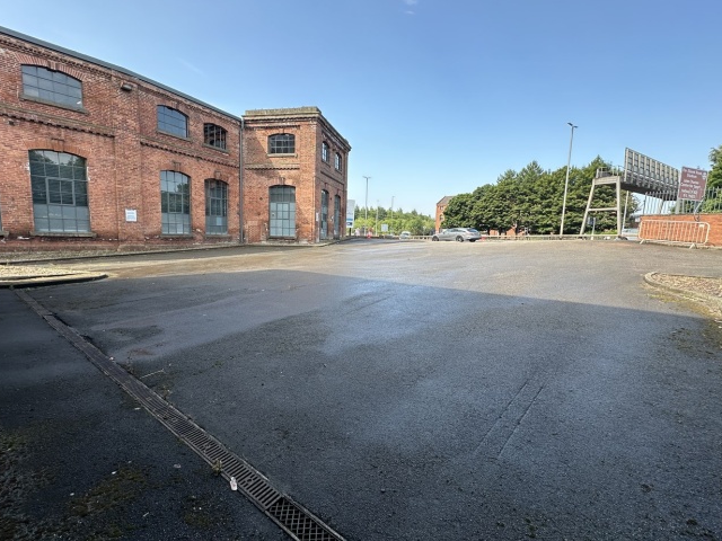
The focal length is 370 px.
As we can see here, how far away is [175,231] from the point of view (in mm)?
21907

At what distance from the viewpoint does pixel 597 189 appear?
44.8 metres

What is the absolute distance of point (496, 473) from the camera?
2360 millimetres

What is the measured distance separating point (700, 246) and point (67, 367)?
81.3 ft

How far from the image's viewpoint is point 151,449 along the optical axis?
105 inches

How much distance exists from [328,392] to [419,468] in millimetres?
1297

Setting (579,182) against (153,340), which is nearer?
(153,340)

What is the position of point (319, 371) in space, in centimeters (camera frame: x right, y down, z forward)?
(-44, 109, 401)

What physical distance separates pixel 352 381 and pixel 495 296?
4.98 m

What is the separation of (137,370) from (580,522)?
13.9 ft

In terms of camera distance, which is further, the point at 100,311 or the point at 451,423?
the point at 100,311

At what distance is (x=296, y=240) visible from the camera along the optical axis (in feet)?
88.7

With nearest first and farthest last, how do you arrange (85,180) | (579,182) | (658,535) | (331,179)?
(658,535), (85,180), (331,179), (579,182)

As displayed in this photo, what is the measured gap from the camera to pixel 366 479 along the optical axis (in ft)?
7.65

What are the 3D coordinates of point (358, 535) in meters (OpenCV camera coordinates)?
(-0.01, 1.38, 1.92)

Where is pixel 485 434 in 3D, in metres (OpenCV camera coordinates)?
(0.96, 1.26, 2.80)

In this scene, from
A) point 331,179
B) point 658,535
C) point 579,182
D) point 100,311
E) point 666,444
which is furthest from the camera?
point 579,182

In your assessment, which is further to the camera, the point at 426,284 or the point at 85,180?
the point at 85,180

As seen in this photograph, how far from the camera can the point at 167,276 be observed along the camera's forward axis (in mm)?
11070

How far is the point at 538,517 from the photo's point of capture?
2.00m

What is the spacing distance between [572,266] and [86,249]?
2079cm

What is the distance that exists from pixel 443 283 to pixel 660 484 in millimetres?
7298

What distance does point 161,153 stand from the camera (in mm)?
20721
